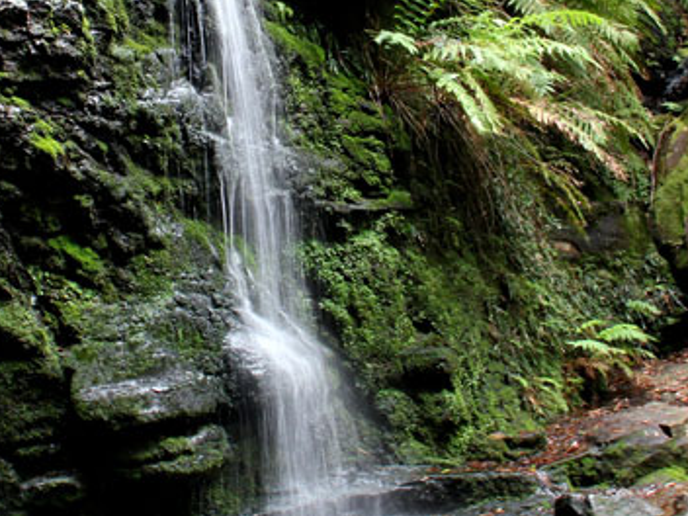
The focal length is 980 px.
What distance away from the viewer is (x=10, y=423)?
15.9 feet

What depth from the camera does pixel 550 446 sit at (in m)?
7.05

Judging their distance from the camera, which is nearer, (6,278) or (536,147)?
(6,278)

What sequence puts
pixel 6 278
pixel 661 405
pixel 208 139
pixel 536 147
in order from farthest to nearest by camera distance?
1. pixel 536 147
2. pixel 661 405
3. pixel 208 139
4. pixel 6 278

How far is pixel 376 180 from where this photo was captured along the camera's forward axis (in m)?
7.41

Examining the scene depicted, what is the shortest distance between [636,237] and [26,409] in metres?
6.45

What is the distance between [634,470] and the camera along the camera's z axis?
21.2 ft

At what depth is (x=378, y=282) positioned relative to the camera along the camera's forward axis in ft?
22.7

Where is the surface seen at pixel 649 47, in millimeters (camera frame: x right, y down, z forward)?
(3406, -2397, 11702)

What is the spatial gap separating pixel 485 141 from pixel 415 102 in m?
0.72

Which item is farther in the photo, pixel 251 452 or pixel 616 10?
pixel 616 10

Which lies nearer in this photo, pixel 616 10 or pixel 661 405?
pixel 661 405

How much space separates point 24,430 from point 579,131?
16.6ft

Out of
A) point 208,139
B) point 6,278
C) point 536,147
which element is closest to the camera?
point 6,278

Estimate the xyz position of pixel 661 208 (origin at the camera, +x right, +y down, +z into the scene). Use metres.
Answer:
(2.95, -0.49, 9.88)

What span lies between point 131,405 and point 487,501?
2389mm

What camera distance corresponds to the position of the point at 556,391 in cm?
777

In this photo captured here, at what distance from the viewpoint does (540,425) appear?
743 centimetres

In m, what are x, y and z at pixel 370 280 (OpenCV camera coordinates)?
(0.17, 0.15, 6.89)

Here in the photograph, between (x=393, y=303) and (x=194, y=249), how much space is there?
171cm

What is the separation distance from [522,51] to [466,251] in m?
1.57

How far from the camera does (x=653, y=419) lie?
7220 mm

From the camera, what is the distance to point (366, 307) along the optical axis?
6741mm
